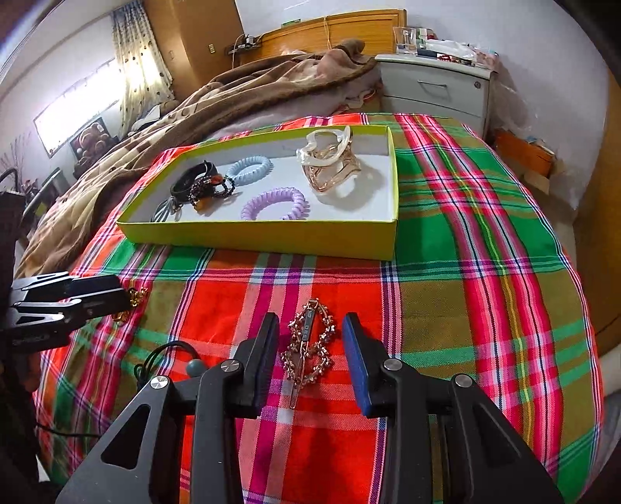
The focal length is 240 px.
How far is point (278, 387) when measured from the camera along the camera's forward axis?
11.1 cm

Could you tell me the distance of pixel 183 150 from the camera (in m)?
0.369

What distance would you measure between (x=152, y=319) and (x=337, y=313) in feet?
0.452

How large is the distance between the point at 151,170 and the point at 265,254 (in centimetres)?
39.2

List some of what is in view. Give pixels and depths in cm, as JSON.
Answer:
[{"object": "rose-gold hair clip", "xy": [308, 341], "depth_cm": 12.3}, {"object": "yellow box", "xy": [271, 236], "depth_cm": 15.2}]

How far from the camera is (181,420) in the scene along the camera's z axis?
6.1 cm

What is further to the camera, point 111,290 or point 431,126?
point 431,126

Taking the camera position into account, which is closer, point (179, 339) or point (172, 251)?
point (179, 339)

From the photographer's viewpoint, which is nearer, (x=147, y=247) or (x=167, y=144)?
(x=147, y=247)

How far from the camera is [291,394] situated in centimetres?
10.8

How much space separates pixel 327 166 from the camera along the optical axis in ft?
0.543

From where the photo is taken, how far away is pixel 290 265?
0.521 ft

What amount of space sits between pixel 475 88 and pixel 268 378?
2.793 ft

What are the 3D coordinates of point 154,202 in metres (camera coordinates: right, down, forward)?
(-0.195, -0.073, 0.250)

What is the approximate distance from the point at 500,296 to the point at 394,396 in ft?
0.343

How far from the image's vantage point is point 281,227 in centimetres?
14.2

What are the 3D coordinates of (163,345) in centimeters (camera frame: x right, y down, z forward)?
(-10.0, 5.8, 13.4)

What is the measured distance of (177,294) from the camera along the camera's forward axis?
0.159 metres
